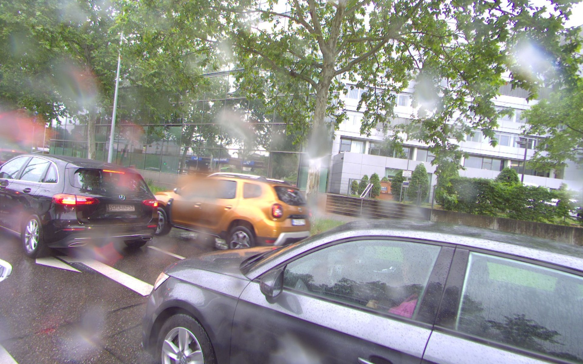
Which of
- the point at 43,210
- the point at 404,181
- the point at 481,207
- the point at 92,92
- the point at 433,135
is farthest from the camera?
the point at 404,181

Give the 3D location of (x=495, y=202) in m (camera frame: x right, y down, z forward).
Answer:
(10.05, 0.60, 14.88)

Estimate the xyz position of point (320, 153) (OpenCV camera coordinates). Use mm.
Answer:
(918, -1149, 9860)

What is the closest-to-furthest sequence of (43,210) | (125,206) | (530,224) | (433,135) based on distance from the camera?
(43,210) → (125,206) → (433,135) → (530,224)

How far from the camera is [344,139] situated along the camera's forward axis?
44.9 m

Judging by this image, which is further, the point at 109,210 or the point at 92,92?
the point at 92,92

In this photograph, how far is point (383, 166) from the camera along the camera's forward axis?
37955 millimetres

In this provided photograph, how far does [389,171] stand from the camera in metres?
38.8

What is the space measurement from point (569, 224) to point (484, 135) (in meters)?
9.82

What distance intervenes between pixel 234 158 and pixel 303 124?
12.6 metres

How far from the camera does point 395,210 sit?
17.9 metres

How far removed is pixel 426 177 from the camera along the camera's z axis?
19.9m

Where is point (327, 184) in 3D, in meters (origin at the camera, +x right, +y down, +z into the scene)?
(2.25, -0.33, 19.26)

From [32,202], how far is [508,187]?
17.9m

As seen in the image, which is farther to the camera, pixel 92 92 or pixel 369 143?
pixel 369 143

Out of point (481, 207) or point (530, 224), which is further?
point (481, 207)

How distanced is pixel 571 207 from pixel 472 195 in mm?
3950

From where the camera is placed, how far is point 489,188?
15135mm

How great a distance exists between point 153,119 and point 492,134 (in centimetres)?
1742

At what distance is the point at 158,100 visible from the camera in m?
17.4

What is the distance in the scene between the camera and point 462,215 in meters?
15.4

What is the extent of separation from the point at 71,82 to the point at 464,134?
19061mm

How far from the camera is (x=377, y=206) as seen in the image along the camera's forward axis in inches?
739
